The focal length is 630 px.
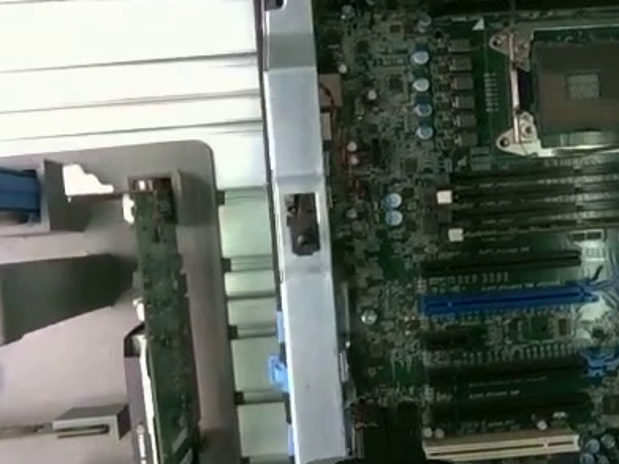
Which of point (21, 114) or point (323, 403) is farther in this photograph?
point (21, 114)

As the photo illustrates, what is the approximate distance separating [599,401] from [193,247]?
0.819 feet

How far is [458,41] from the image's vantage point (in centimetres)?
34.0

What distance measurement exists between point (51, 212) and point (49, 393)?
110 mm

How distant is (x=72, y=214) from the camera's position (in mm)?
354

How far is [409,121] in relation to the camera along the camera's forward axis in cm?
34.6

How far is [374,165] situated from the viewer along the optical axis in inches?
13.62

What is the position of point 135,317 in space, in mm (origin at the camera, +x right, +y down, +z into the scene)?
(-100, 50, 367)

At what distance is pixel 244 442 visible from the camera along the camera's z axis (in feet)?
1.214

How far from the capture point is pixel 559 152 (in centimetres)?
34.2

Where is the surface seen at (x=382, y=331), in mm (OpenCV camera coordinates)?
(41, 56, 349)

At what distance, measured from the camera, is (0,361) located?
0.369 metres

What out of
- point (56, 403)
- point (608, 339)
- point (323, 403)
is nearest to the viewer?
point (323, 403)

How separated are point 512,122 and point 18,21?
0.291m

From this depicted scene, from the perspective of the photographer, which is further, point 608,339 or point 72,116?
point 72,116

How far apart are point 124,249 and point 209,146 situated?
0.077 meters

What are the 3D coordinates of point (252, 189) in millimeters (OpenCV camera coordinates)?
(-33, -25, 368)

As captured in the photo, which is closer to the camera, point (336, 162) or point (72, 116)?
point (336, 162)

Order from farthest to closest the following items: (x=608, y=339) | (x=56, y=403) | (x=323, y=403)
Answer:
(x=56, y=403)
(x=608, y=339)
(x=323, y=403)

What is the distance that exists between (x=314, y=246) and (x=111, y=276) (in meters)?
0.204

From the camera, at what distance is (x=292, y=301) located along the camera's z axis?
0.201 m

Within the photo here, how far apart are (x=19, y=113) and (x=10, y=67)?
2.7cm

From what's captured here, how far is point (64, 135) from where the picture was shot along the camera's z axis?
0.376 meters
